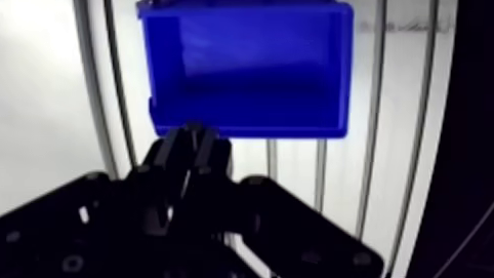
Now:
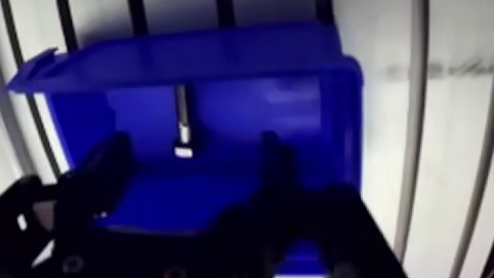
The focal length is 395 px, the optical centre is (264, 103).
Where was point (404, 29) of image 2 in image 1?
[372, 0]
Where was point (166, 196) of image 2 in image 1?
[219, 100]
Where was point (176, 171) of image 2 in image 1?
[222, 88]
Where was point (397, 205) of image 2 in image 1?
[367, 118]
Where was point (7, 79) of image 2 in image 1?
[94, 22]
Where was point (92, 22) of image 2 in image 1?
out of view
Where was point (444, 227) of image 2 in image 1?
[399, 138]
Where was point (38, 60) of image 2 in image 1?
[147, 1]
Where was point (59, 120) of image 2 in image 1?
[151, 45]
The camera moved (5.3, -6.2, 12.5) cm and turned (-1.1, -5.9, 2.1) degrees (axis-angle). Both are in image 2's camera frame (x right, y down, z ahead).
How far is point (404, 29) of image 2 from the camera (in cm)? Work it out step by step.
Match in image 1: (372, 0)
Lens distortion: too large to triangulate
Depth by eye ≈ 18.9 cm
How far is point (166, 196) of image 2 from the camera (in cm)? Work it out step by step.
Match in image 1: (219, 100)
Lens distortion: small
Corrected for the turn = (219, 100) rotated by (1.1, 5.9, -2.1) degrees = (260, 93)
Shift in y = 93 - 196 = -103 px
Pixels from centre = 93 - 103 = -10 px
Depth = (focal length * move down - pixels from centre * move ahead) / shift = (395 * (-6.2) - (-10) * 12.5) / (-103) = (-2449 - (-125)) / (-103) = -2324 / (-103) = 22.6 cm
